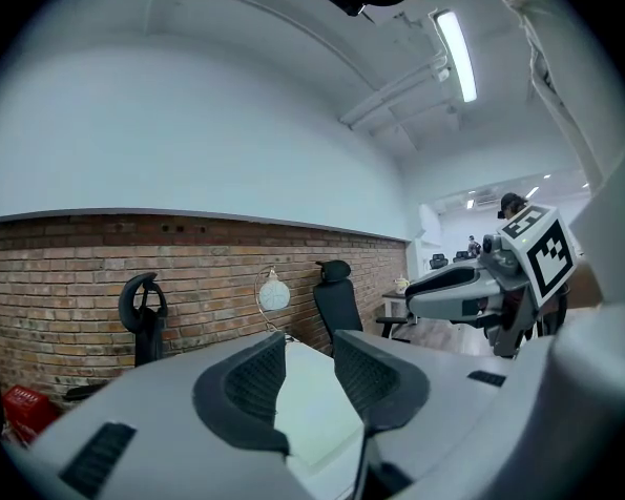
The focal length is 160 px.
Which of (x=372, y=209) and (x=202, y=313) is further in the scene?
(x=372, y=209)

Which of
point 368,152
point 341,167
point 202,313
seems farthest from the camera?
point 368,152

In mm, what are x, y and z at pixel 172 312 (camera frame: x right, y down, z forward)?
(-667, 293, 577)

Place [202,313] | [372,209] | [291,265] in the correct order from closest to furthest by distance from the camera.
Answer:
[202,313] < [291,265] < [372,209]

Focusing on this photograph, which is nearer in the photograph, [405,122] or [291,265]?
[291,265]

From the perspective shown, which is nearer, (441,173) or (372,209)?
(372,209)

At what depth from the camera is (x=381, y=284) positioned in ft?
6.257

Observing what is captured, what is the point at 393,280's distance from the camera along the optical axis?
2.183m

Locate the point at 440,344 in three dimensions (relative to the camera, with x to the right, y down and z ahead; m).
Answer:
(1.622, 1.174, 1.485)

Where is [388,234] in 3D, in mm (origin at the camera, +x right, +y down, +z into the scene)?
(958, -198, 1897)

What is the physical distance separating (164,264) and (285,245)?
0.704 m

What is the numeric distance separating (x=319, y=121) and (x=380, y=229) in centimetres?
133.5

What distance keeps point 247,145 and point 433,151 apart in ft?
11.378

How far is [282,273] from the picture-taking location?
1012 millimetres

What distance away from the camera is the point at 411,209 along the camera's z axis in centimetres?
273.4

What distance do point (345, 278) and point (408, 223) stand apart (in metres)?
2.167

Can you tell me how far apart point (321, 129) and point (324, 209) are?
33.93 inches

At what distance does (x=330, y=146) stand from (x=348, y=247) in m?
0.986

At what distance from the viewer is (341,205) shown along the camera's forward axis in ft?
4.326

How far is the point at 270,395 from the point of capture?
81mm

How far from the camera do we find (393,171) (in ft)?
8.318

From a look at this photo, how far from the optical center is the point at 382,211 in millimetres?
1898

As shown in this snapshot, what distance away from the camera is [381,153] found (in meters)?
2.292
